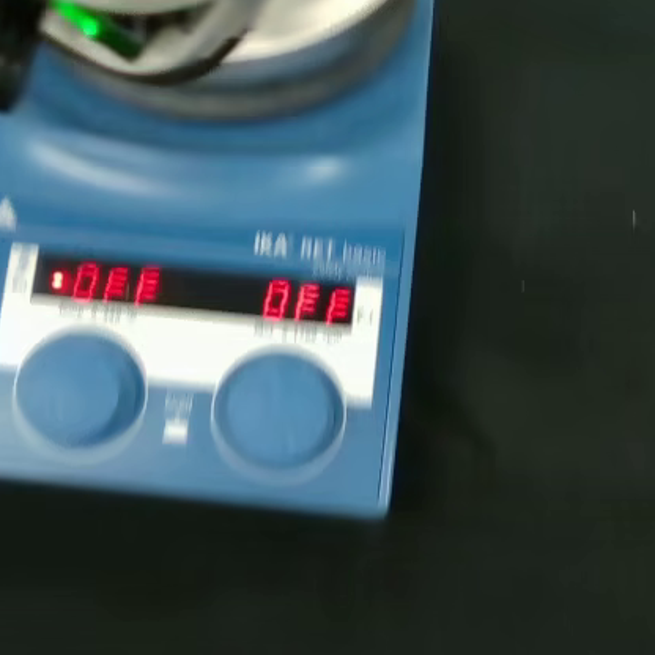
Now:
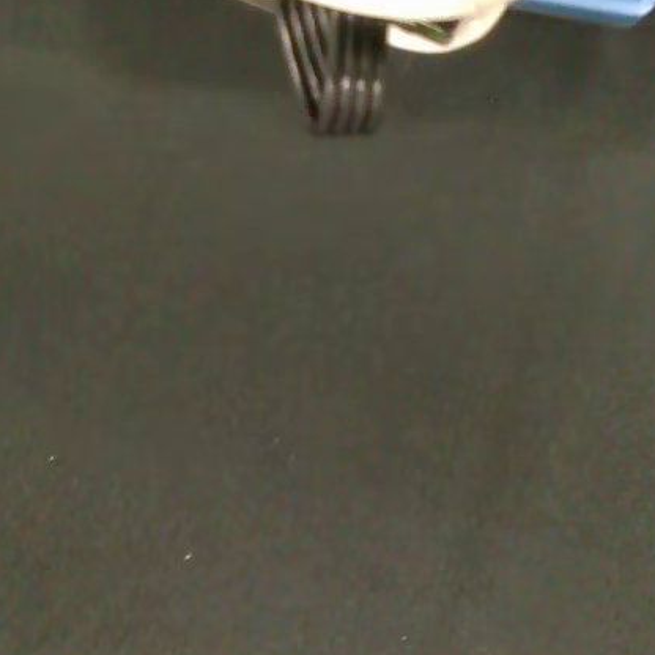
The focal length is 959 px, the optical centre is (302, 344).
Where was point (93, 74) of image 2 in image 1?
out of view
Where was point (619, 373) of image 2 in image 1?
out of view
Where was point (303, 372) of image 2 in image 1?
out of view
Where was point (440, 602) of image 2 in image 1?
out of view
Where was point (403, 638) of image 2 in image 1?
out of view
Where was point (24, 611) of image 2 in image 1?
out of view
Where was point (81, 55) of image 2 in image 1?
out of view
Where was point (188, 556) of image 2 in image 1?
out of view
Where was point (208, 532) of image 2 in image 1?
out of view
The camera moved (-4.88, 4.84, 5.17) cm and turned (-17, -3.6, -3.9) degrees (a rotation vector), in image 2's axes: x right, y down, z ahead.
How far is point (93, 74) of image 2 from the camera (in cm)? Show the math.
Same point in image 1: out of view, so can't triangulate
Depth by eye ≈ 27.3 cm
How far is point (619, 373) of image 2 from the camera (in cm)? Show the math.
Same point in image 1: out of view, so can't triangulate
Depth by eye ≈ 25.9 cm
